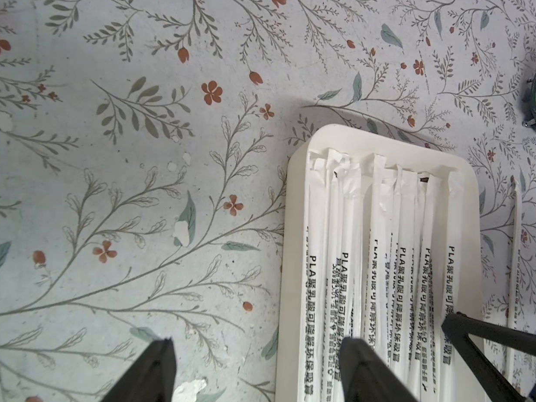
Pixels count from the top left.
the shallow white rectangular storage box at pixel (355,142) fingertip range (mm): 164
